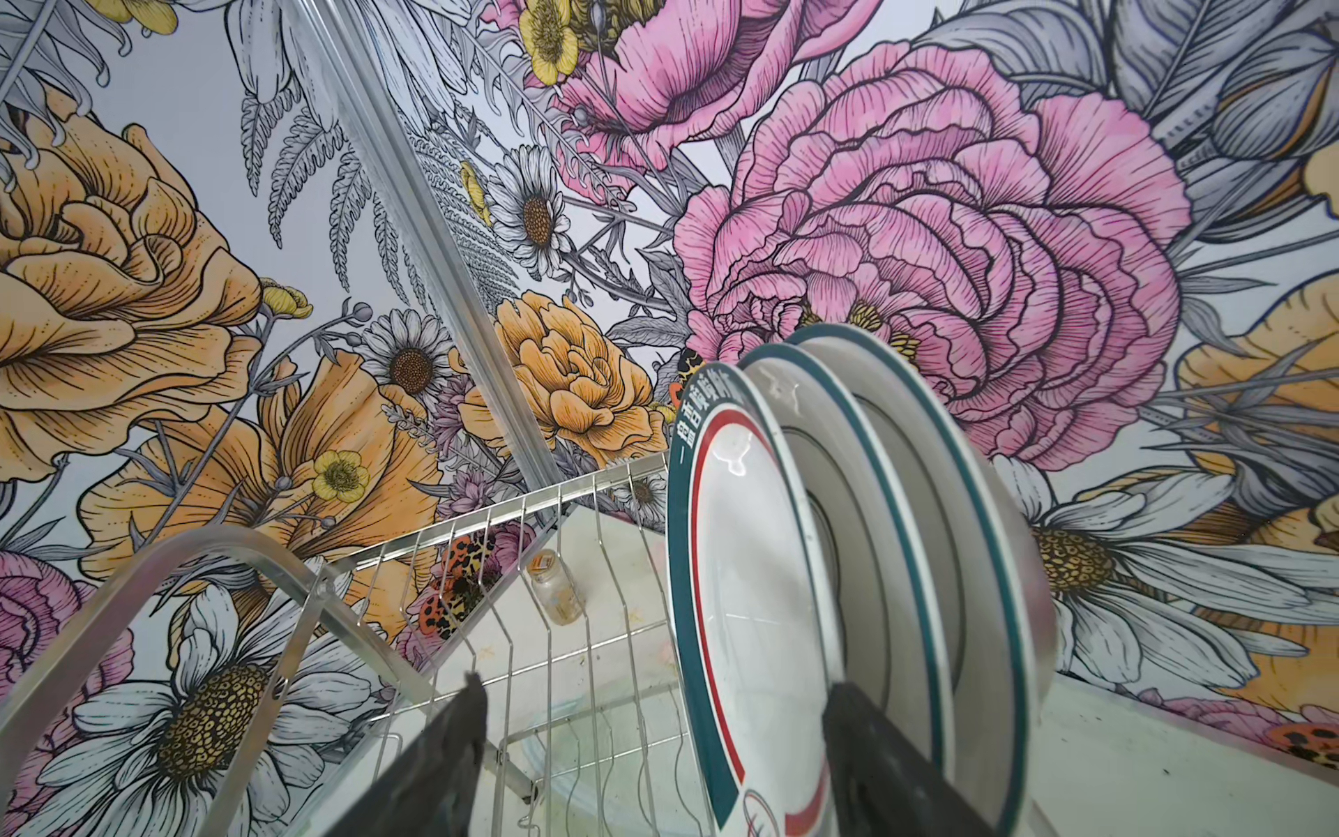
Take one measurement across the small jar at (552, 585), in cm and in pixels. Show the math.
Physical span ≈ 9.7 cm
Opposite edges: (535, 555), (572, 621)
Span in pixels = √((572 - 535)² + (621 - 555)²) = 76 px
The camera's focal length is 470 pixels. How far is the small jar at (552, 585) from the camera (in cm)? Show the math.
Distance from the camera = focal length · physical span / span in pixels = 470 · 9.7 / 76 = 60.0 cm
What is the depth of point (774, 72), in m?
0.30
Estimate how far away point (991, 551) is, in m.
0.11
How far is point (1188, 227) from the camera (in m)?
0.24
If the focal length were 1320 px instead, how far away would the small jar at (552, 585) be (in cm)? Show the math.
Distance from the camera = focal length · physical span / span in pixels = 1320 · 9.7 / 76 = 168.5 cm
